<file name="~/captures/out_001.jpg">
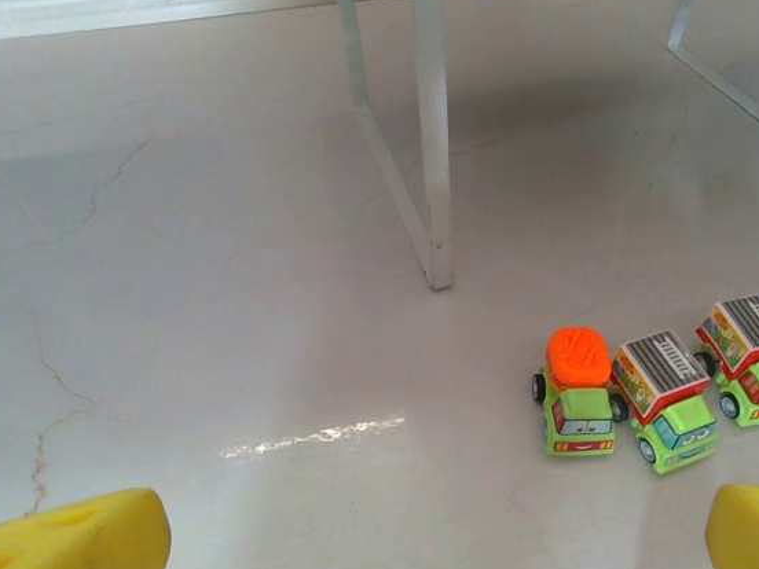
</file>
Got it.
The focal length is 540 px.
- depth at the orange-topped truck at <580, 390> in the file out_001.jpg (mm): 224
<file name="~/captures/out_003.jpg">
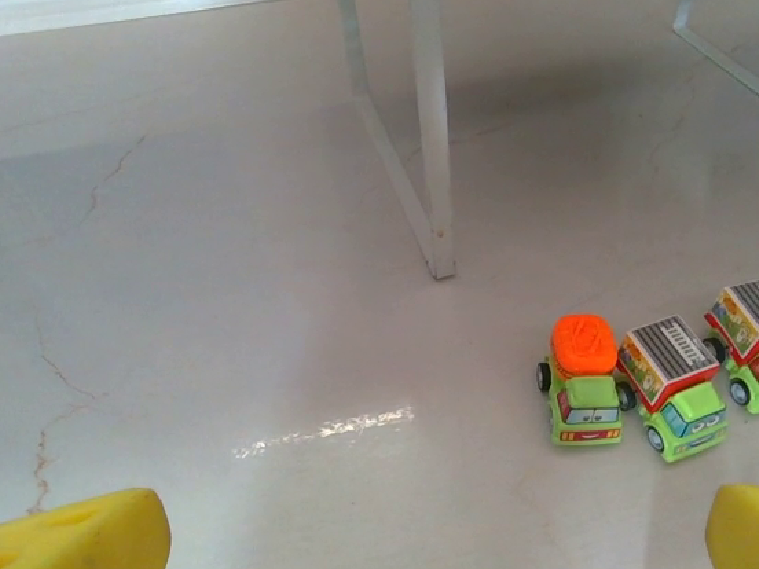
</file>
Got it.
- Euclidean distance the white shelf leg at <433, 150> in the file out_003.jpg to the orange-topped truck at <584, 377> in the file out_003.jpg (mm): 116
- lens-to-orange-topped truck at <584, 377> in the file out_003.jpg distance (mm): 221
